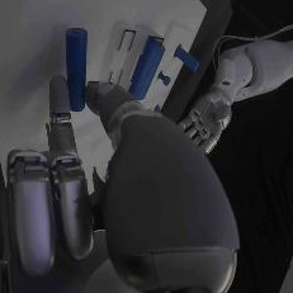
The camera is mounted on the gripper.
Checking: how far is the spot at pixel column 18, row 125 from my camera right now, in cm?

Around 11.6 cm.

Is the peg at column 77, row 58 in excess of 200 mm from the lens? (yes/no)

No

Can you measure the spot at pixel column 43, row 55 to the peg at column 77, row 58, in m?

Close to 0.028 m.

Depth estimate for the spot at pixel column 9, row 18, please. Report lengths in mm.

The depth is 67 mm.

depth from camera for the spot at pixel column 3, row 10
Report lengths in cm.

6.1 cm, roughly.

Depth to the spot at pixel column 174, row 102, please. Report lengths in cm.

54.8 cm.

